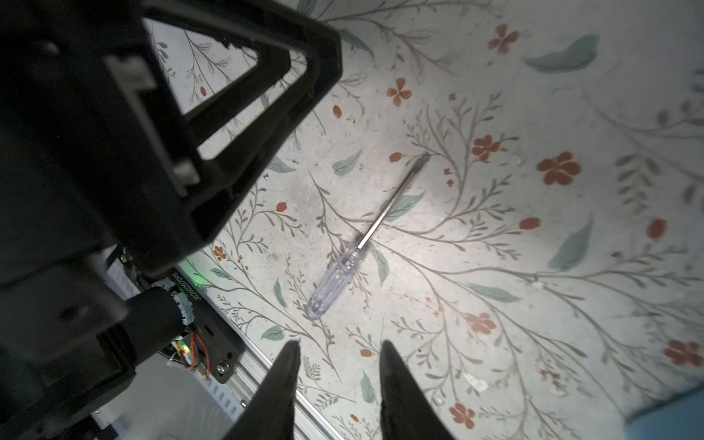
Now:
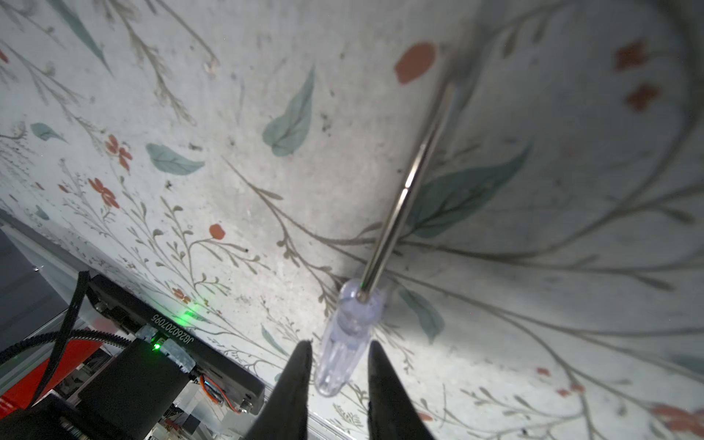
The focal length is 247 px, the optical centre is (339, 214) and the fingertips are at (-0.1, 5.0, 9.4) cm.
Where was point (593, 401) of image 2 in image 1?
[447, 318]
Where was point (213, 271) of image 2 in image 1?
[262, 233]
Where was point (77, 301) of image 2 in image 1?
[116, 253]
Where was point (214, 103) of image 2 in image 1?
[316, 147]
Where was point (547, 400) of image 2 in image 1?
[430, 321]
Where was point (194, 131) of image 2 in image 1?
[299, 155]
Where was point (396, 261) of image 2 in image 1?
[374, 232]
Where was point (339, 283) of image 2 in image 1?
[343, 244]
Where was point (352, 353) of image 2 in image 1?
[339, 282]
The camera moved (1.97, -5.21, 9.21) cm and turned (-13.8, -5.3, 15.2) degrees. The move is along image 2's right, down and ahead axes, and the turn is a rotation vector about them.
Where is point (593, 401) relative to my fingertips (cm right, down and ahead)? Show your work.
Match in image 1: (447, 318)
Lens distortion: small
Corrected for the turn = (447, 318) rotated by (13.8, 5.3, -15.2) degrees = (484, 223)
Disparity in y = 223 - 401 = -178 px
Pixels from centre = 223 - 214 = 9 px
Depth = (focal length * move down - pixels from centre * move ahead) / disparity = (247 * (-5.21) - 9 * 9.21) / (-178) = (-1286.87 - 82.89) / (-178) = -1369.76 / (-178) = 7.7 cm
Right of the camera: about 7.9 cm
Down from the camera: about 5.5 cm
From the fingertips = (right, down, depth) - fingertips = (7.9, 5.5, 7.7) - (-0.1, 5.0, 9.4) = (8.0, 0.5, -1.7) cm
Between the fingers? no
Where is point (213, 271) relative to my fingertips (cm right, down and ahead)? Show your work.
Match in image 1: (262, 233)
Lens distortion: small
Corrected for the turn = (262, 233) rotated by (13.8, 5.3, -15.2) degrees = (286, 190)
Disparity in y = 190 - 271 = -81 px
Pixels from centre = 190 - 214 = -24 px
Depth = (focal length * move down - pixels from centre * move ahead) / disparity = (247 * (-5.21) - (-24) * 9.21) / (-81) = (-1286.87 - (-221.04)) / (-81) = -1065.83 / (-81) = 13.2 cm
Right of the camera: about -6.7 cm
Down from the camera: about 2.8 cm
From the fingertips = (right, down, depth) - fingertips = (-6.7, 2.8, 13.2) - (-0.1, 5.0, 9.4) = (-6.6, -2.2, 3.8) cm
Between the fingers? no
